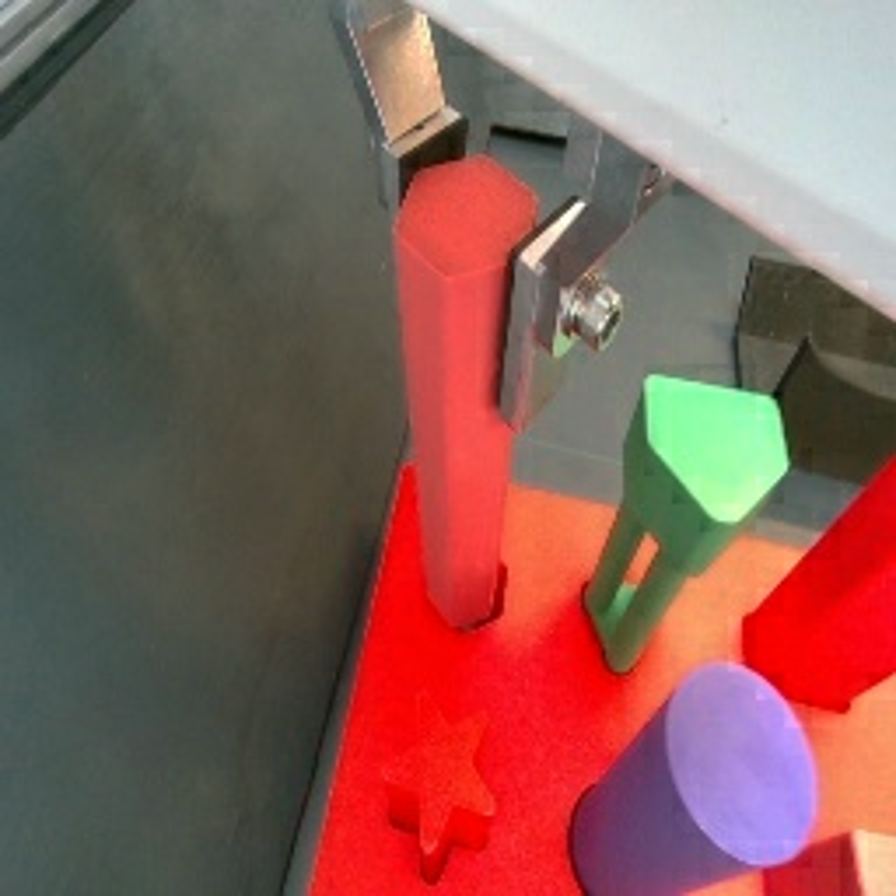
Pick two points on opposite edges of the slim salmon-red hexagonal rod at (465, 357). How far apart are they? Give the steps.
Physical size ≈ 14.6 cm
Opposite edges: (465, 162), (465, 624)
Size in the image = 624 - 162 = 462 px
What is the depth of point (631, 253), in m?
0.426
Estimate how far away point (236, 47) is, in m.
0.289
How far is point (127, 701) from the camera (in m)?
0.199
